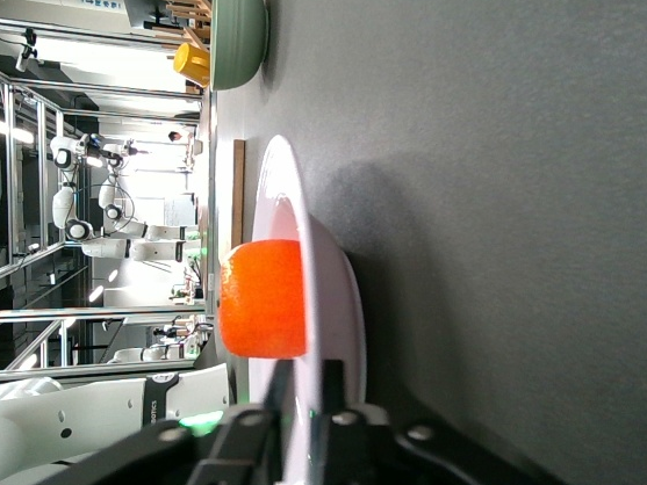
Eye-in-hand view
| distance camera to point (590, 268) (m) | 0.09 |
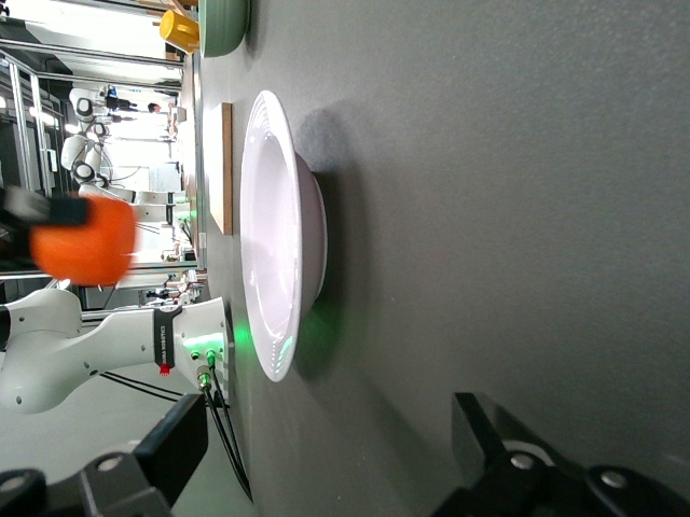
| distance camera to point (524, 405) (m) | 0.13 |
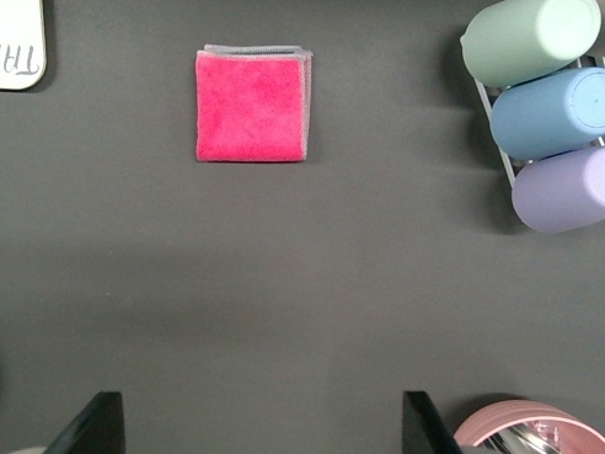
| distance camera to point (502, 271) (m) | 0.57 |
